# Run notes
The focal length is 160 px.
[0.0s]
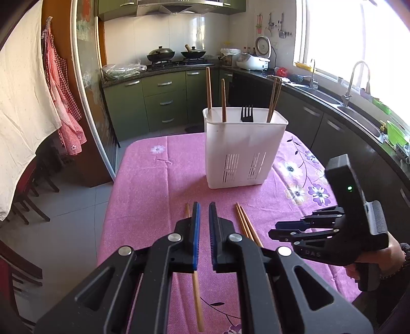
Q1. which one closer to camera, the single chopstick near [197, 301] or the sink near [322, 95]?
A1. the single chopstick

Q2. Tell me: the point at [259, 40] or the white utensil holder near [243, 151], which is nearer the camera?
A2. the white utensil holder near [243, 151]

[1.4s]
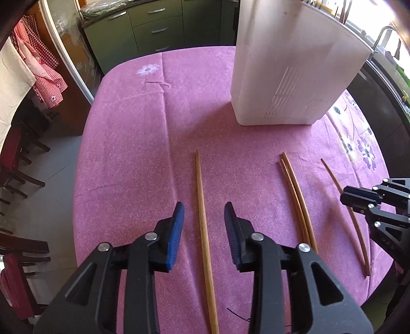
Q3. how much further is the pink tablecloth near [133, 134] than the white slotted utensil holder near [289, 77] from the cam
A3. approx. 7.6 cm

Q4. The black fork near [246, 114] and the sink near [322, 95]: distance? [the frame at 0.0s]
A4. approx. 121.1 cm

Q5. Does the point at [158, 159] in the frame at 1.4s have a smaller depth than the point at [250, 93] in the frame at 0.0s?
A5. yes

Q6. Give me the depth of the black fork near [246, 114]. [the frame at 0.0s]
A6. approx. 27.7 cm

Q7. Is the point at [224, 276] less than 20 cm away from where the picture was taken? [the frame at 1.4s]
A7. yes

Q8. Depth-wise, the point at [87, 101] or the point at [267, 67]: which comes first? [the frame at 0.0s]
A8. the point at [87, 101]

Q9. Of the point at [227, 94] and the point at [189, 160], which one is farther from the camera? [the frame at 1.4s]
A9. the point at [227, 94]

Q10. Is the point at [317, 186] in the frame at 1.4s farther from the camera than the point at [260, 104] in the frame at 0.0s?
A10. no

